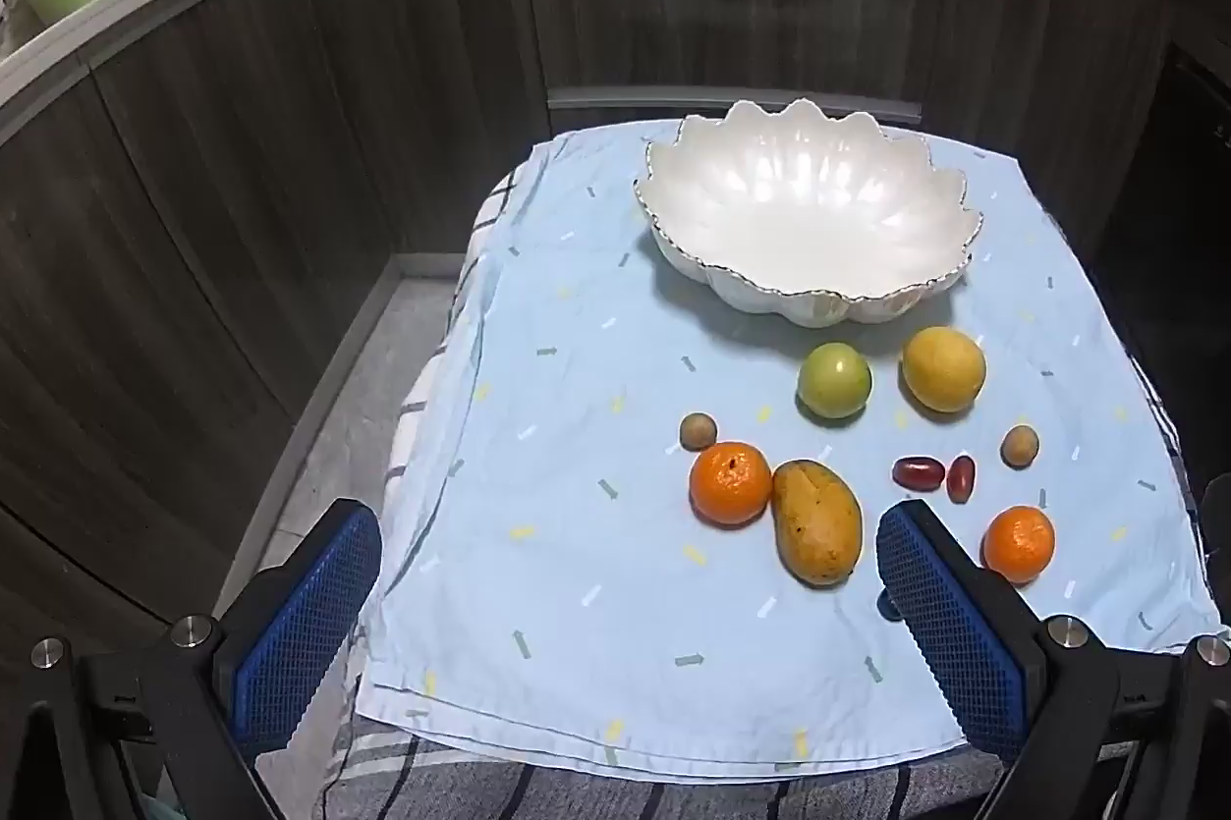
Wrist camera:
Input: width of the tangerine at pixel 731,478 in inches? Return JSON.
Output: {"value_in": 2}
Input: width of the green apple at pixel 834,376 in inches? Return JSON.
Output: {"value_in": 2}
Input: How far is the light blue cloth at pixel 556,593 from me, looking through this camera in inches? Return JSON.
Output: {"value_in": 12}
Input: How far off is the green apple at pixel 834,376 from whoever took this picture in inches? Return JSON.
Output: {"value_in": 14}
